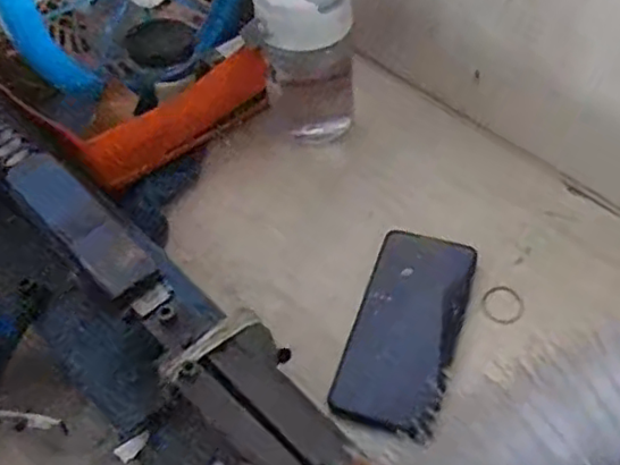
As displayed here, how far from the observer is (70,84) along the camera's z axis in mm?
679

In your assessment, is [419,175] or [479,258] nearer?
[479,258]

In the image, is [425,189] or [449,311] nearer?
[449,311]

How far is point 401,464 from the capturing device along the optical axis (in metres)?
0.450

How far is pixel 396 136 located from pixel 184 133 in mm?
196

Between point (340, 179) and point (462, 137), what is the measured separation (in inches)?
4.92

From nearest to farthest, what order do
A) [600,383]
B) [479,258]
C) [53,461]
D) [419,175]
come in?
[600,383], [53,461], [479,258], [419,175]

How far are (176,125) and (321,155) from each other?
13.3cm

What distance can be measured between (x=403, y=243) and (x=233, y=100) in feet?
0.683

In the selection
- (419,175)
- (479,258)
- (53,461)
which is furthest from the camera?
(419,175)

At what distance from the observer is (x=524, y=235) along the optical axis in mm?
563

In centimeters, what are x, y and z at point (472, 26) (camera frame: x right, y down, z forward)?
(14.3, -18.0, 58.6)

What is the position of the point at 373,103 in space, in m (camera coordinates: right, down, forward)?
(0.061, -0.124, 0.655)

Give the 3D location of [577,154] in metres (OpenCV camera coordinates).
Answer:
(0.230, -0.067, 0.577)

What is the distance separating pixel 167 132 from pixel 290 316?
21.0 centimetres

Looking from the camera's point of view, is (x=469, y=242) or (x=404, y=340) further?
(x=469, y=242)

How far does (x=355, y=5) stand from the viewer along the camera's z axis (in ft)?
2.113

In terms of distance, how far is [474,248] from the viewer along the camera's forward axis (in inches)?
21.93

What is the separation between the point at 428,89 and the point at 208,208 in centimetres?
23.5

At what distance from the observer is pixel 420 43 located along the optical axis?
2.048 feet

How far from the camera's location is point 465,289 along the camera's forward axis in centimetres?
53.6

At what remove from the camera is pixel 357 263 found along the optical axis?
553 mm

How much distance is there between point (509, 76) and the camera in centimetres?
59.0
